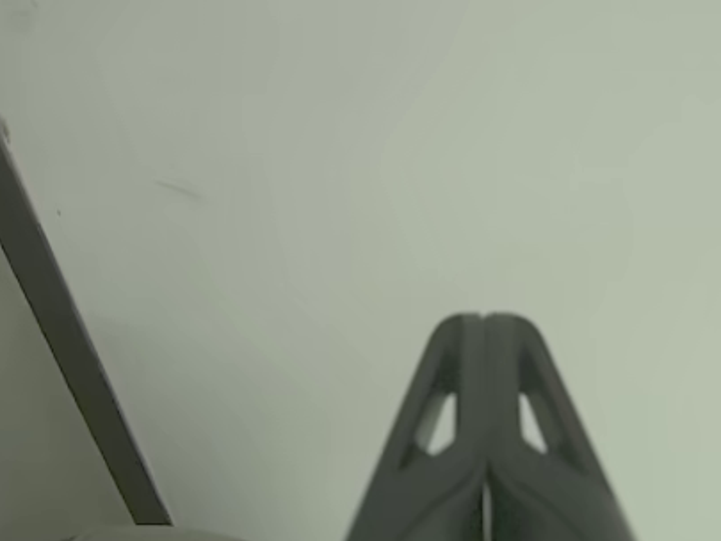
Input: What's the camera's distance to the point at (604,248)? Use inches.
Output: 31.1 inches, roughly.
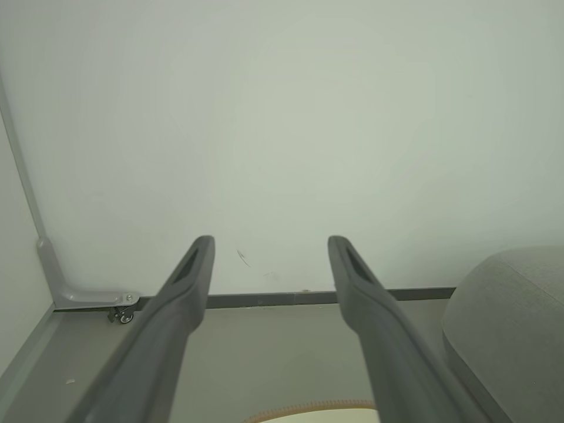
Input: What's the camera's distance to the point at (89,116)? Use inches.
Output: 25.7 inches, roughly.
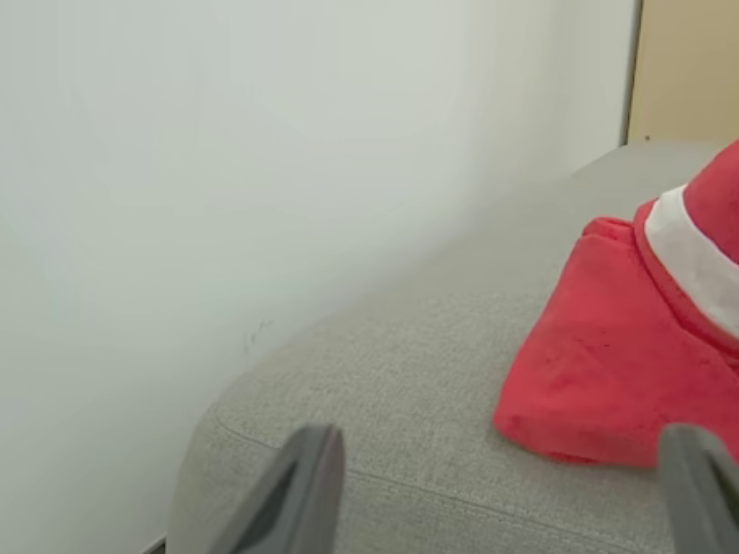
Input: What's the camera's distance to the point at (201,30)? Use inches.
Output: 33.1 inches, roughly.
